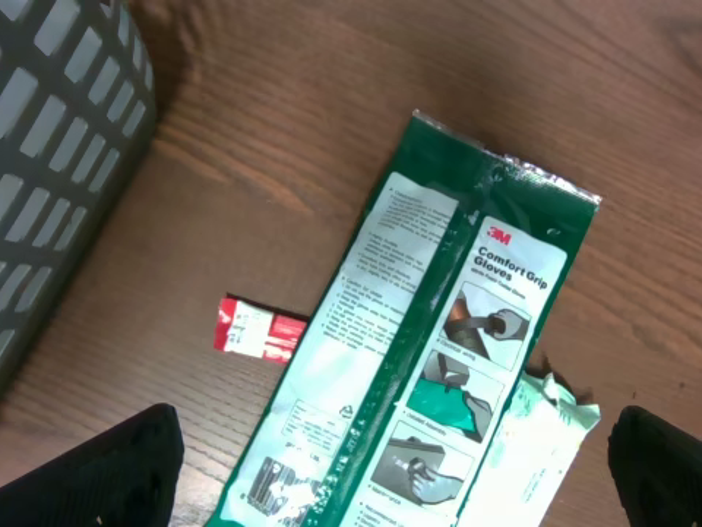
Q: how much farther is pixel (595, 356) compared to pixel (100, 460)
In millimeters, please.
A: 244mm farther.
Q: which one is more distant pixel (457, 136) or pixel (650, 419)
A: Pixel (457, 136) is deeper.
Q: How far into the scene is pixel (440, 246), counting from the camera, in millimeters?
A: 301mm, roughly.
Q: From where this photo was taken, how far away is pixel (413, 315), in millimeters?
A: Estimated at 295mm.
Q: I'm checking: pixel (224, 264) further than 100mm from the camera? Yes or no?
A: Yes.
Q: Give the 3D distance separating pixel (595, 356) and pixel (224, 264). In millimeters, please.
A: Around 263mm, point to point.
